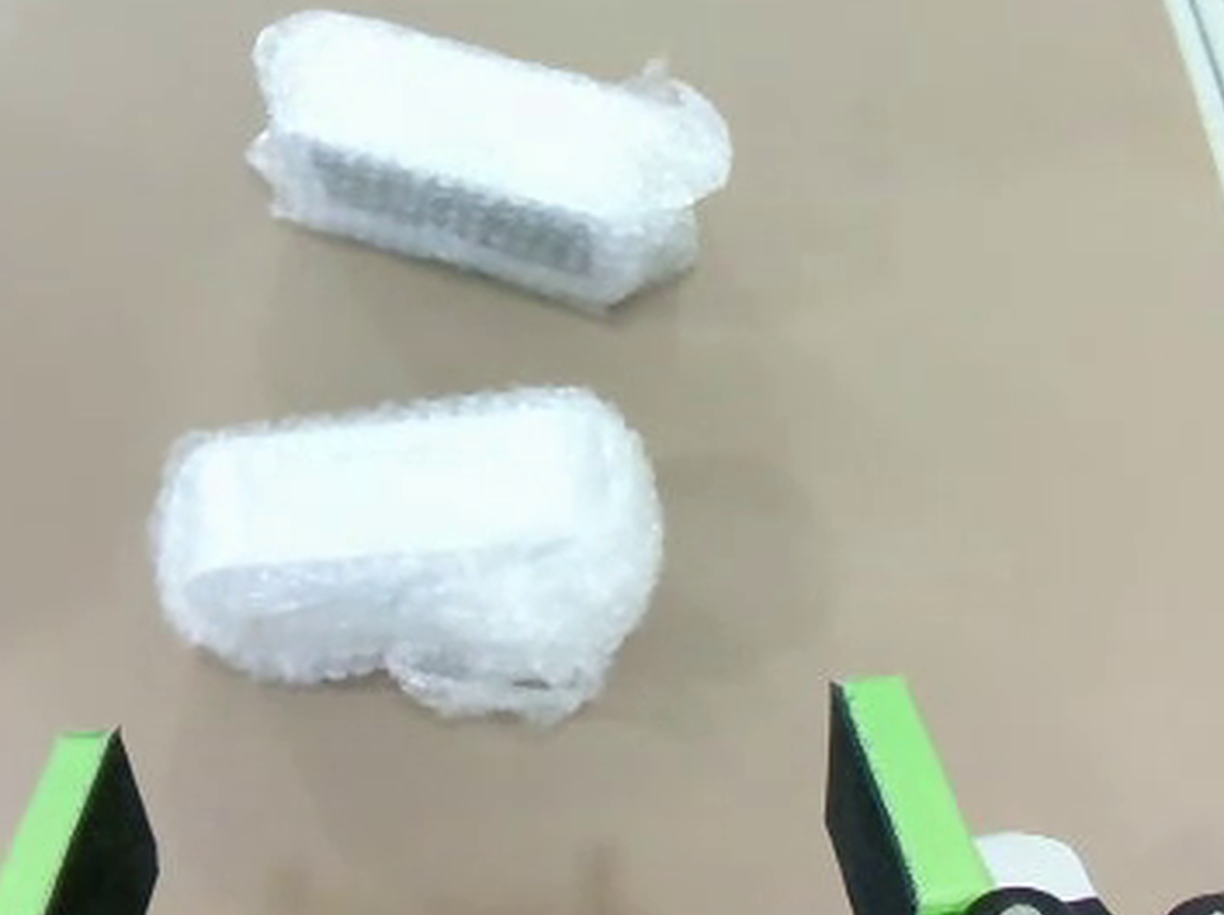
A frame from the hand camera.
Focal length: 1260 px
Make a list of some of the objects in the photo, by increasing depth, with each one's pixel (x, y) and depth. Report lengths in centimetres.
1. bubble wrapped package: [490, 552], 36.3 cm
2. bubble wrapped package: [573, 188], 41.5 cm

